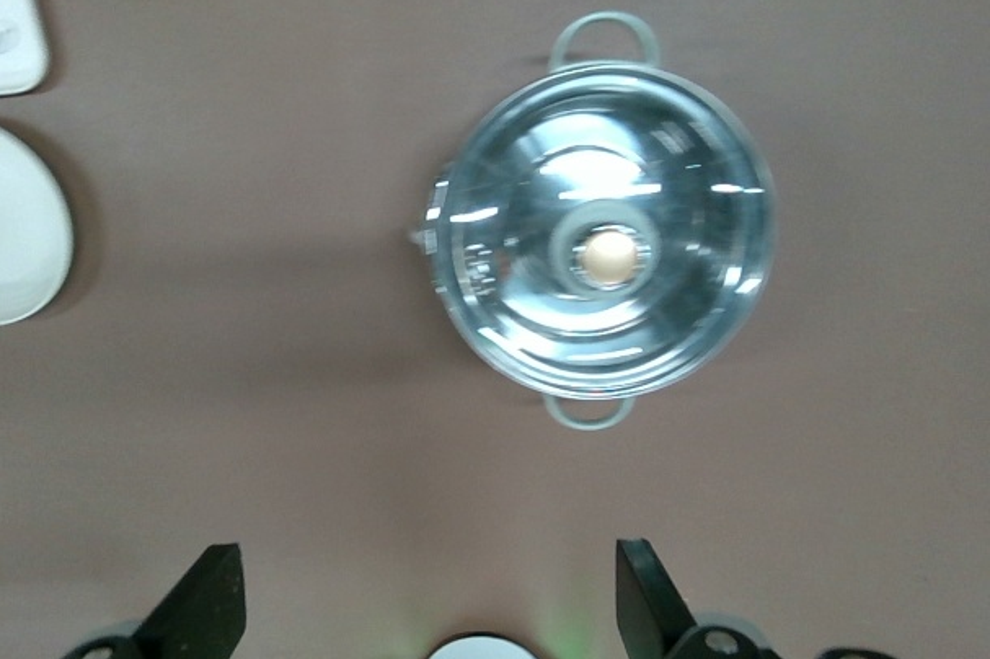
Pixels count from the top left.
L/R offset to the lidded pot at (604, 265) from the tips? 0.096 m to the right
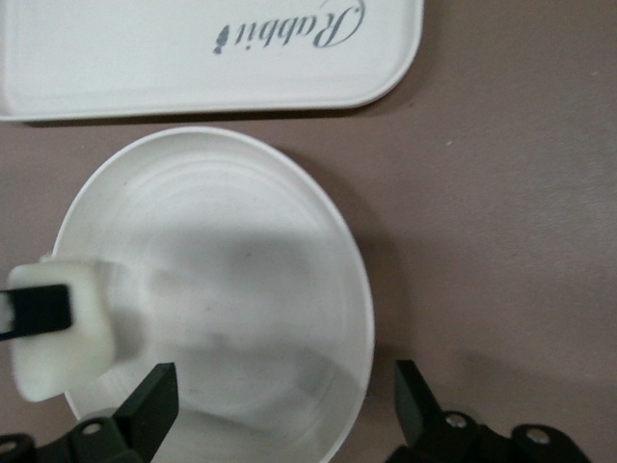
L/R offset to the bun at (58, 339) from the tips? 0.124 m to the left
